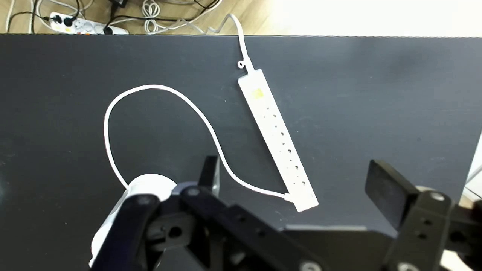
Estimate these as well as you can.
<question>Any idea how wide the long white plastic power strip is?
(a) 0.051 meters
(b) 0.011 meters
(c) 0.023 meters</question>
<answer>a</answer>
